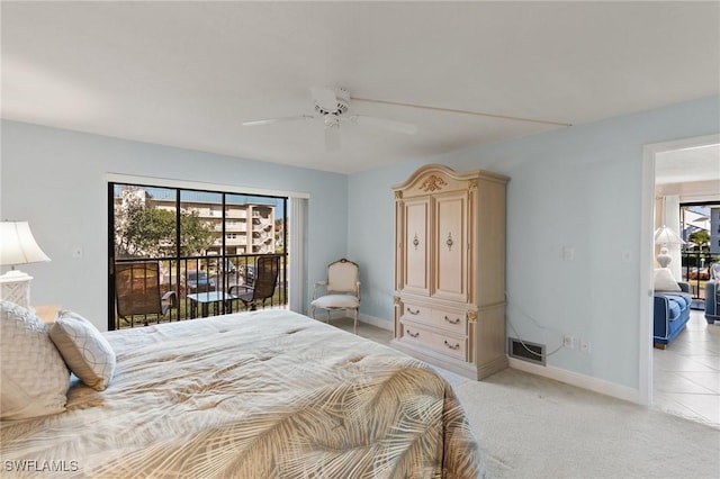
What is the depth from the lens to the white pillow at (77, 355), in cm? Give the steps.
Edges: (54, 320), (112, 378)
Physical size across the view ≈ 35.6 cm
Size in the image = √((112 − 54)² + (378 − 320)²) = 82 px
Focal length ≈ 340 px
Depth = focal length × physical size / size in the image = 340 × 35.6 / 82 = 147.6 cm
